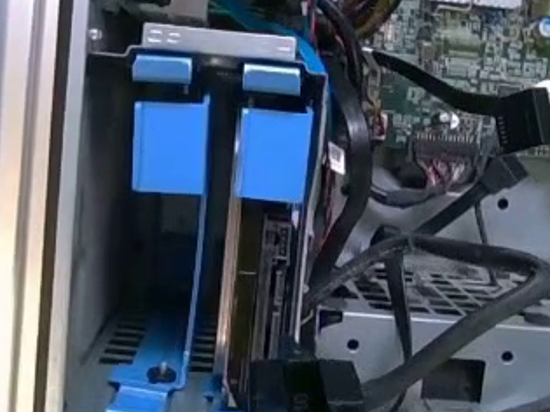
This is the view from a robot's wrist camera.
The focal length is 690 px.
[request] Tell me how far into the scene the surface at (126, 58) sits, measured from the camera.
[reply] About 0.195 metres.
[request] Tell me how far into the scene the surface at (301, 404) sits, measured from the camera.
[reply] About 0.161 metres.
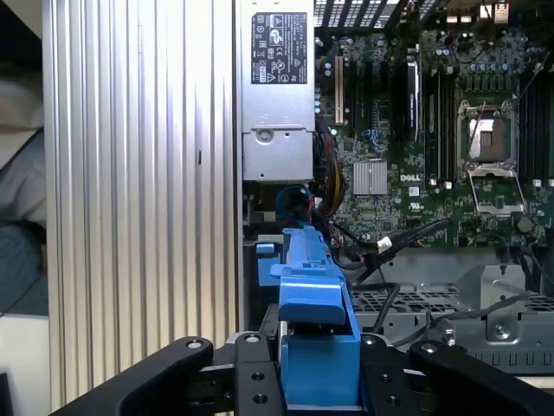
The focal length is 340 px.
[request] Tell me how far into the scene the surface at (36, 249) sits, measured from the camera.
[reply] About 0.751 metres.
[request] Tell me how far into the scene the surface at (22, 114) sits, measured from the camera.
[reply] About 0.666 metres.
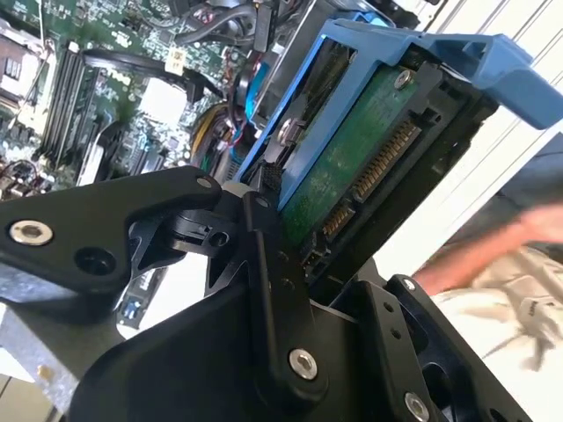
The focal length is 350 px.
[request] Tell me how far into the scene the surface at (548, 57) sits, measured from the camera.
[reply] About 0.396 metres.
[request] Tell me how far into the scene the surface at (484, 26) sits, measured from the camera.
[reply] About 0.381 metres.
